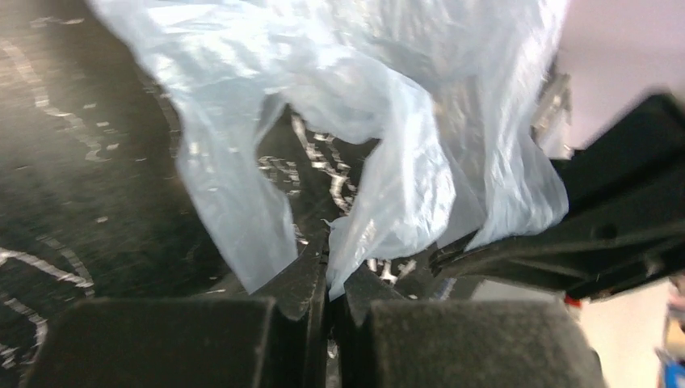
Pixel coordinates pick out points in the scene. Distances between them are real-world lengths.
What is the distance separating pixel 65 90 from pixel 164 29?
0.04 meters

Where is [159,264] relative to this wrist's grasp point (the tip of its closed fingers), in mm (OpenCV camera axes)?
(-77, 13, 7)

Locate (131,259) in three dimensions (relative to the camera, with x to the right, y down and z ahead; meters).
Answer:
(-0.088, 0.027, 0.148)

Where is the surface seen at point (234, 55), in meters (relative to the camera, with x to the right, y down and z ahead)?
(-0.046, -0.065, 0.158)

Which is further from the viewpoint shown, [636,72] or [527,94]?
[636,72]

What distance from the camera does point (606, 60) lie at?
1.776 ft

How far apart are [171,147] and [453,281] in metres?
0.31

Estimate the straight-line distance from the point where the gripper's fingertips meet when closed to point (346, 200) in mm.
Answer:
93

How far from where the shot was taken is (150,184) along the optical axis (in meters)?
0.15

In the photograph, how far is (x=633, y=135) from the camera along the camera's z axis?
5.83 inches

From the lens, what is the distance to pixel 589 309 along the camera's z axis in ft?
7.92

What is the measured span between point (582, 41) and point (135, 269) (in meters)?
0.68

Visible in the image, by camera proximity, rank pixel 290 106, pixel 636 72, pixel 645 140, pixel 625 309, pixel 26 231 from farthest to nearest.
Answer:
1. pixel 625 309
2. pixel 636 72
3. pixel 290 106
4. pixel 645 140
5. pixel 26 231

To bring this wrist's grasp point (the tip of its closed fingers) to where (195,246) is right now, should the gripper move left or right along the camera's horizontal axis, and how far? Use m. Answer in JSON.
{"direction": "left", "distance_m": 0.066}

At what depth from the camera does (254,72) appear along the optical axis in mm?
164

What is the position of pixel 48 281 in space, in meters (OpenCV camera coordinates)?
(-0.107, 0.031, 0.129)

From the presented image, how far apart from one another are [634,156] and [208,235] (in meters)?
0.20

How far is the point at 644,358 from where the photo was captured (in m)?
2.13

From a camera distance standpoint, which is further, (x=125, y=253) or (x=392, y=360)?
(x=125, y=253)

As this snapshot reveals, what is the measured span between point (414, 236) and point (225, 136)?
0.351 feet

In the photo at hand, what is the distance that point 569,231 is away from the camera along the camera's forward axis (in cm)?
15.8

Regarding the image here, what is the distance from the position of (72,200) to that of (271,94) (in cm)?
9.7

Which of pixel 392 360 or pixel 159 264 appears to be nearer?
pixel 392 360

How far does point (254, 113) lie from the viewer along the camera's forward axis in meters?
0.18

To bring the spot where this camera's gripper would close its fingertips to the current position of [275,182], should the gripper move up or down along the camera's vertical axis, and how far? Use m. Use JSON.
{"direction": "up", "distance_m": 0.026}

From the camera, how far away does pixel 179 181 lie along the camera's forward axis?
160 mm

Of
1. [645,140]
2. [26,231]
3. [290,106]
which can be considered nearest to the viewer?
[26,231]
